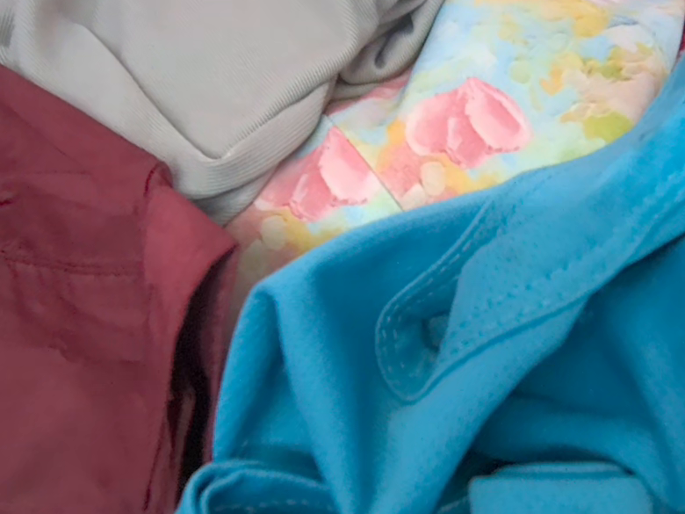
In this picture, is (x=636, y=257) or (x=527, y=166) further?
(x=527, y=166)

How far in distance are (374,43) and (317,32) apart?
1.9cm

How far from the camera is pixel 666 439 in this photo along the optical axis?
8.0 centimetres

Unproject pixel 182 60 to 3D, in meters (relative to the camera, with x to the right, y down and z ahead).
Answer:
(-0.047, -0.058, 0.200)

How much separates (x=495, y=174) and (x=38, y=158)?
0.417 feet

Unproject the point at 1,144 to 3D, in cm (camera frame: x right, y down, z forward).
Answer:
(-9.4, -3.0, 19.3)

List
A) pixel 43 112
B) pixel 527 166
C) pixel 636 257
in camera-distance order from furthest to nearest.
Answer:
pixel 43 112
pixel 527 166
pixel 636 257

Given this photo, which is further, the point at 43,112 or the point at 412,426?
the point at 43,112

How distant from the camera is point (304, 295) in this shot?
9.8 cm

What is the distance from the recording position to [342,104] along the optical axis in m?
0.191

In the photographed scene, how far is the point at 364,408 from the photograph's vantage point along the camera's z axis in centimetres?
9.9

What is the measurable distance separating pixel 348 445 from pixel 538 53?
0.454 ft

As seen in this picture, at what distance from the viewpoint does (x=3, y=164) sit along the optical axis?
192mm

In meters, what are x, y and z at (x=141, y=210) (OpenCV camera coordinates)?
(-0.048, -0.011, 0.164)

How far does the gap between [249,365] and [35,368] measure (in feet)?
0.381

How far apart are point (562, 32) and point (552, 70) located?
0.86 inches

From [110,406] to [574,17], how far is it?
189 mm

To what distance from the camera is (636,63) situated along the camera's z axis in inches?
6.88

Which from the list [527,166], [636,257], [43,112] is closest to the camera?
[636,257]

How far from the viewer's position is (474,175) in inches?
6.34

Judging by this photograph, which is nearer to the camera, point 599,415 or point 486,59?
point 599,415

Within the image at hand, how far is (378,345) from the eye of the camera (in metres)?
0.106

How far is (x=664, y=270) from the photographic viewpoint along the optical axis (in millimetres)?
87
